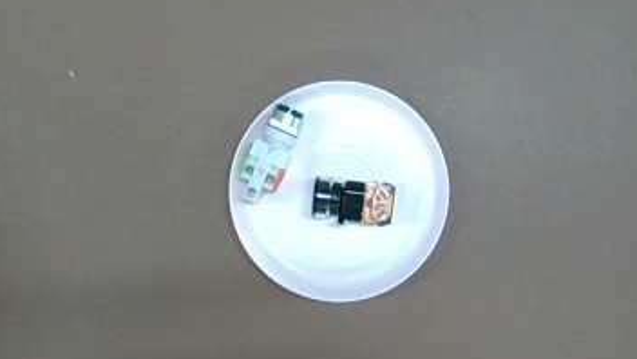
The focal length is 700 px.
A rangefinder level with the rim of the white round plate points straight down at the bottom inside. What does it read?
14 millimeters
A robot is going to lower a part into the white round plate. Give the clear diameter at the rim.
174 millimeters
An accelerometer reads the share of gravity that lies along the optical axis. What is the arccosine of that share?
3 deg
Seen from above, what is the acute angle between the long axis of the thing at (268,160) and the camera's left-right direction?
62 deg
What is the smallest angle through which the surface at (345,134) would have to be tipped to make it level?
2 deg
